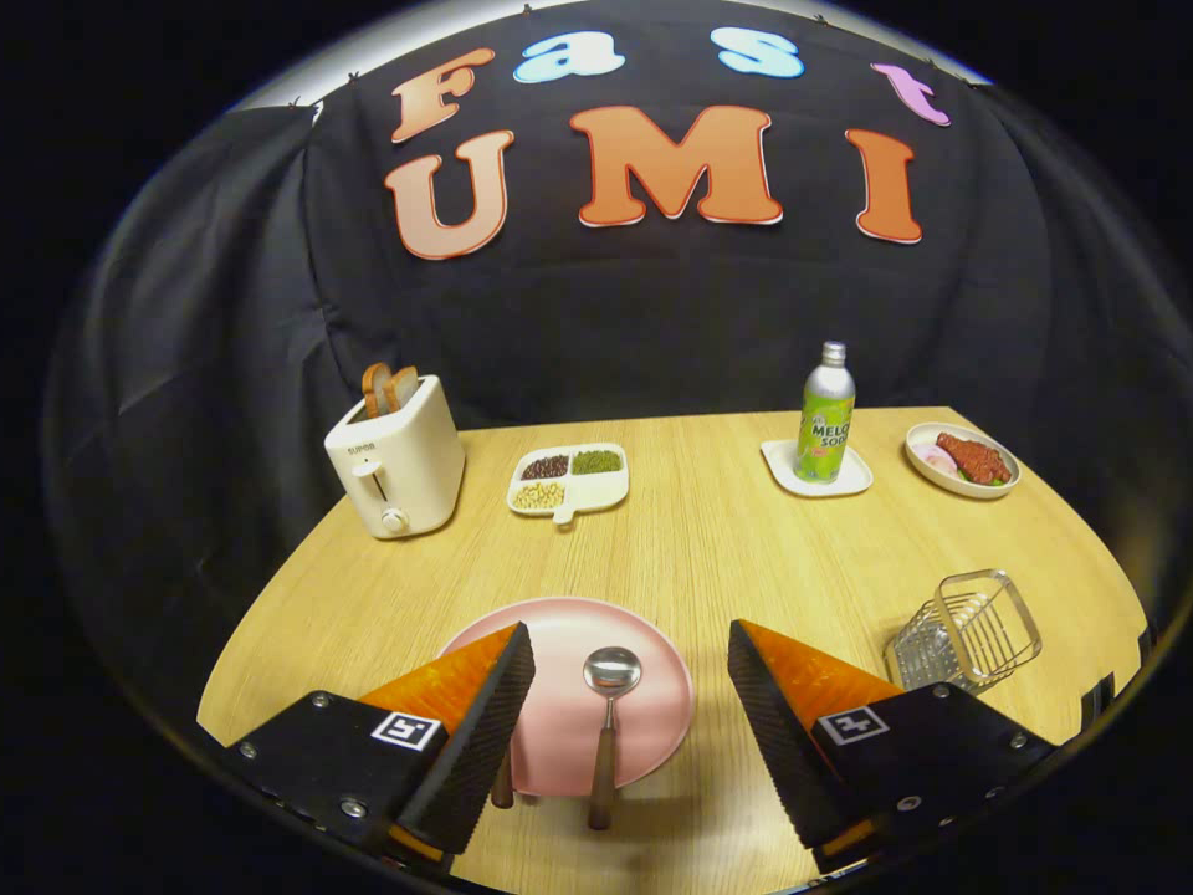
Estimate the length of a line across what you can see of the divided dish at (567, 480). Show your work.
Actual size: about 16.1 cm
Opposite edges: (507, 491), (629, 480)
Apparent size = sqrt((629 - 507)^2 + (491 - 480)^2) = 122 px
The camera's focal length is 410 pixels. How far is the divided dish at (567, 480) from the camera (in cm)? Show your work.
Depth = focal length * actual size / apparent size = 410 * 16.1 / 122 = 54.1 cm
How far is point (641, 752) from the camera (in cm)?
21.0
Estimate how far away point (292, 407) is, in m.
0.676
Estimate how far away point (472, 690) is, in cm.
9.1
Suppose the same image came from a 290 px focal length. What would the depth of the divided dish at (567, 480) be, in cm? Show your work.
Depth = focal length * actual size / apparent size = 290 * 16.1 / 122 = 38.3 cm
